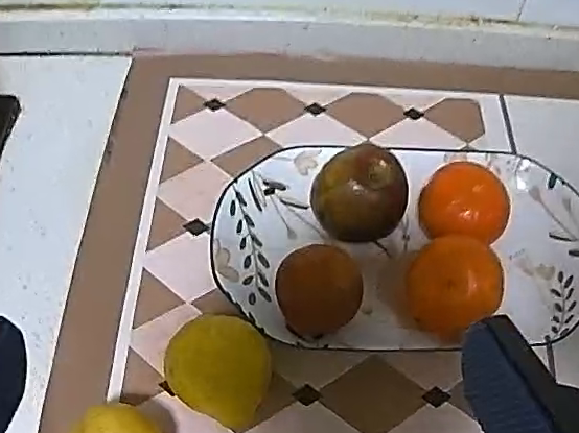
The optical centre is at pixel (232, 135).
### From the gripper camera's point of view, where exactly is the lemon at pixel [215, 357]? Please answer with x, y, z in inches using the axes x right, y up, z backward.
(-0.6, -4.6, -13.3)

